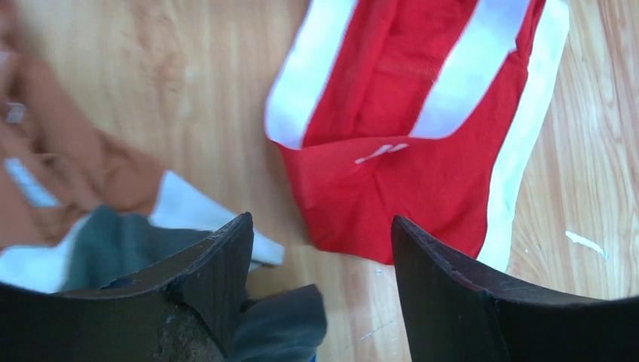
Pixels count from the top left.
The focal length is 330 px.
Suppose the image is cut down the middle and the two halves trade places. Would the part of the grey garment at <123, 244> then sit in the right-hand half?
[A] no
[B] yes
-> [B]
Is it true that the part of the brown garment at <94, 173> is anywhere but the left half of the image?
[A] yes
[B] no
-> [B]
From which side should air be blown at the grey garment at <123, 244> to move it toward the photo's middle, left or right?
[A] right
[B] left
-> [B]
